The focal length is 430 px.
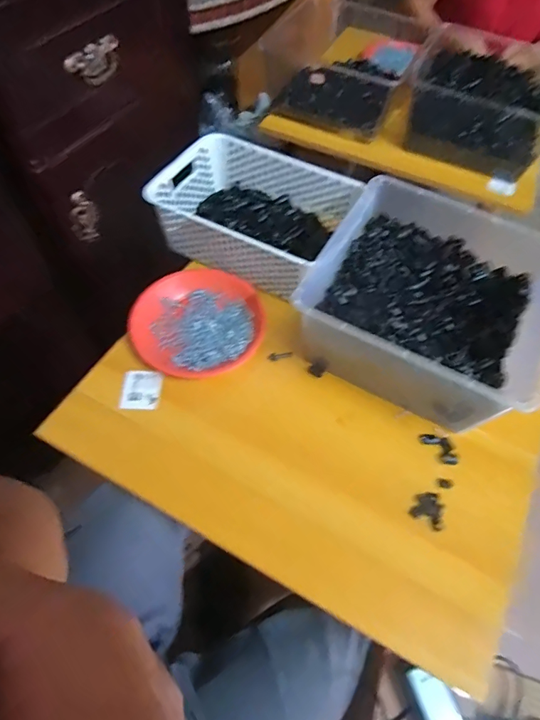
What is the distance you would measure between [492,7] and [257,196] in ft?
3.076

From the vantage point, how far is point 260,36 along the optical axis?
1432 millimetres

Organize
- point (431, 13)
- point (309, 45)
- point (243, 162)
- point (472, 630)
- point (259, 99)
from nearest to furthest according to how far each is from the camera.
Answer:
point (472, 630)
point (243, 162)
point (431, 13)
point (309, 45)
point (259, 99)

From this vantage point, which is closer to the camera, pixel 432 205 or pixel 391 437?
pixel 391 437

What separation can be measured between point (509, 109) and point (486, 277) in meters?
0.504

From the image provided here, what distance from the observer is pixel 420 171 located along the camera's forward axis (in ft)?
3.084

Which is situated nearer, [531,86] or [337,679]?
[337,679]

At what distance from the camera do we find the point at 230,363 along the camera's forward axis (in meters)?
0.611

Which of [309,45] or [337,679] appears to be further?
[309,45]

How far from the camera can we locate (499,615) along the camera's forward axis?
46.8 centimetres

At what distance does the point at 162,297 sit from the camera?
2.189 feet

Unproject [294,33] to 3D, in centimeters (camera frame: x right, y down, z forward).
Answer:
(8.3, -108.3, 143.2)

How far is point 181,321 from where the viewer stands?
2.138 feet

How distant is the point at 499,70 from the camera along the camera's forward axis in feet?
3.081

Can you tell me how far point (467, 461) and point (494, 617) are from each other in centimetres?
17.6

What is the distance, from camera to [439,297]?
66.2 centimetres

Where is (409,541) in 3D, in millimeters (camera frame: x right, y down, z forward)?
(170, 220, 525)

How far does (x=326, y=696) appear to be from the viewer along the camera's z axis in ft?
1.843

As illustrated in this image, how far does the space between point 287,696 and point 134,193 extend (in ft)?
2.497

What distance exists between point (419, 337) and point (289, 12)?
1326mm

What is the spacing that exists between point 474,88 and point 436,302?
0.603m

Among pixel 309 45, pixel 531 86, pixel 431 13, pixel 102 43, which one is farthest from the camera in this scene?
pixel 309 45

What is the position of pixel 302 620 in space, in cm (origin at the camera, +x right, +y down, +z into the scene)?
(4.4, 35.4, 58.8)
